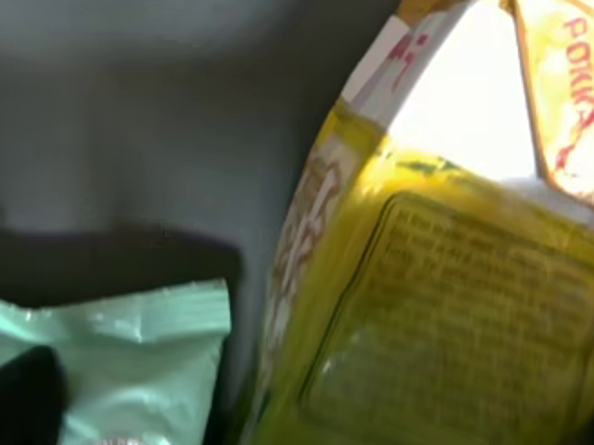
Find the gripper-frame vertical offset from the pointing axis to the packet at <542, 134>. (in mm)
Up: 50 millimeters.
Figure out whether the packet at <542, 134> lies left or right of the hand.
Right.
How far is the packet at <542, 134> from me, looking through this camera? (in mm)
Roughly 59 millimeters.
